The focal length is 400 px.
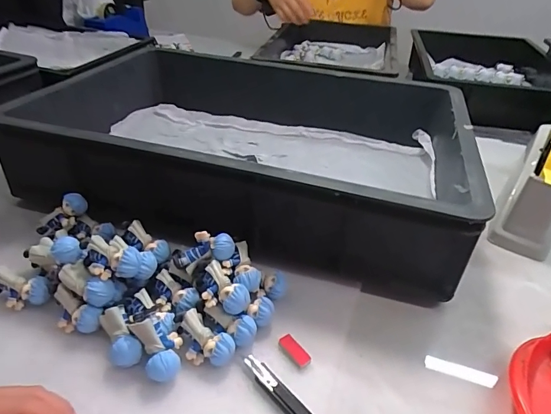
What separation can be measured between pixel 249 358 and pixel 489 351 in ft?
0.783

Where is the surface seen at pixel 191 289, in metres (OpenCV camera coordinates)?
(-0.085, 0.084, 0.406)

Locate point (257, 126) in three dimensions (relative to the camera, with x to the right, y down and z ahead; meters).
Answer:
(-0.034, -0.155, 0.775)

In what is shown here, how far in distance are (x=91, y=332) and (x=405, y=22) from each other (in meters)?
1.100

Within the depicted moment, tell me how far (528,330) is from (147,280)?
0.398 m

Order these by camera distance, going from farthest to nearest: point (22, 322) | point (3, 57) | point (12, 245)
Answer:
point (3, 57)
point (12, 245)
point (22, 322)

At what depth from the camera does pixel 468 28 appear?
1.122 m

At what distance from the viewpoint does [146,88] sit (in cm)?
76.7

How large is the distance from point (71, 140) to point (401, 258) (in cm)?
39.1

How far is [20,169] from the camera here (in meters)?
0.506

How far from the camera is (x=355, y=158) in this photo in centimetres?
72.1

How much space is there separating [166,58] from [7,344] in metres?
0.569

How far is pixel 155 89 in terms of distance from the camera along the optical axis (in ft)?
2.561

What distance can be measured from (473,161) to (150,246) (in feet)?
1.224

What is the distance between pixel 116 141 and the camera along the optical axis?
456 millimetres

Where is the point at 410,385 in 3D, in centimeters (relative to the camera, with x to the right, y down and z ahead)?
(12.2, 16.1, 36.6)

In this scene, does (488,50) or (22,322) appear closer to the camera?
(22,322)

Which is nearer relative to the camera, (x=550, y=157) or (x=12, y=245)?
(x=12, y=245)

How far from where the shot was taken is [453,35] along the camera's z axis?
113.1 centimetres

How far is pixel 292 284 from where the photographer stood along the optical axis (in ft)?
1.459

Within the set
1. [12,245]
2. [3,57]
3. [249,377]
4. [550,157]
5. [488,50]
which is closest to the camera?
[249,377]

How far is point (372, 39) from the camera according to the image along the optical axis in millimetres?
1154

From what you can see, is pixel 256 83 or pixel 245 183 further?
pixel 256 83
